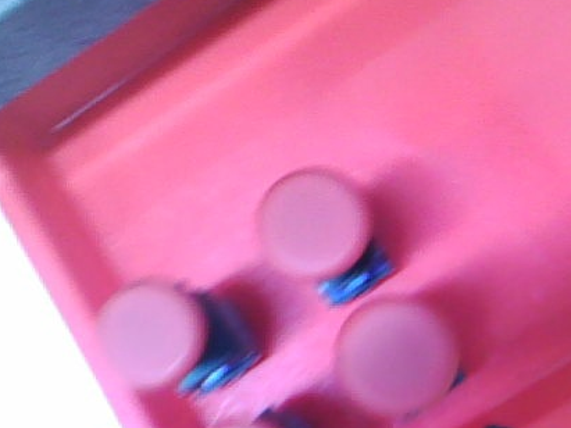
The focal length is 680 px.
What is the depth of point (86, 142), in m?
0.323
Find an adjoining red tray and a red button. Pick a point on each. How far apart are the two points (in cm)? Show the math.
Adjoining red tray: at (543, 135), depth ~ 28.5 cm
Red button: at (314, 214), depth ~ 22.1 cm
Offset in the image plane ~ 10.4 cm
Depth offset = 28.5 - 22.1 = 6.4 cm
Distance = sqrt(offset in the image plane**2 + depth offset**2) = sqrt(10.4**2 + 6.4**2) = 12.2 cm
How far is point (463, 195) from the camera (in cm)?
28.9
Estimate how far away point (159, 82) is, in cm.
31.8
